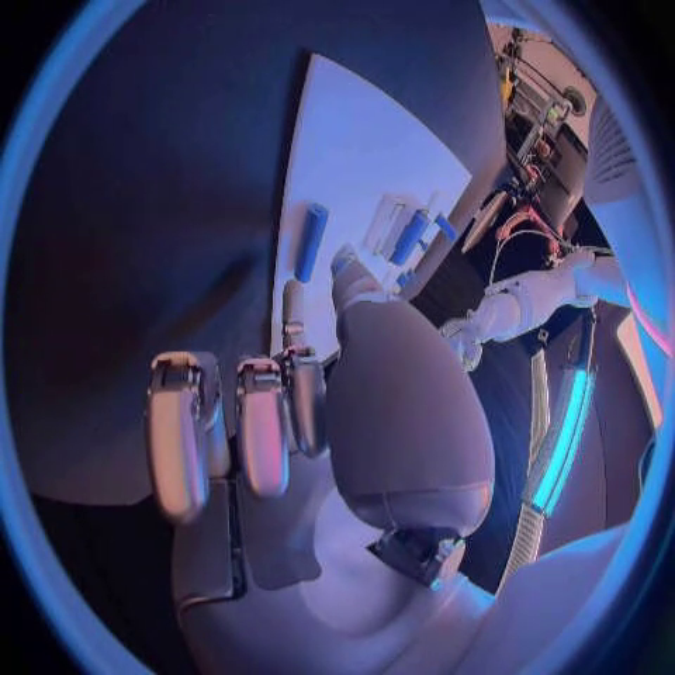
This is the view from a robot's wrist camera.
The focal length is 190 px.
Query: Based on this photo, what's the distance between the peg at (x=311, y=241) and the surface at (x=238, y=332) (inches)?
Result: The 3D distance between the peg at (x=311, y=241) and the surface at (x=238, y=332) comes to 3.6 in.
Query: is the camera less than 3.8 in away from the surface at (x=238, y=332)
(yes/no)
Result: No
Query: Tell me the distance from the viewpoint to the peg at (x=311, y=241). In inches, please.
Result: Relative to the camera, the peg at (x=311, y=241) sits at a depth of 4.7 in.
Query: What's the camera's distance to the surface at (x=342, y=217) (inches)?
Result: The surface at (x=342, y=217) has a depth from the camera of 5.7 in.
Query: Is the surface at (x=357, y=182) set back farther from the camera than the surface at (x=241, y=208)? (yes/no)
Result: Yes
Query: How far into the scene is the surface at (x=433, y=177), counting from the camera (inches)?
Result: The z-distance from the camera to the surface at (x=433, y=177) is 7.4 in.
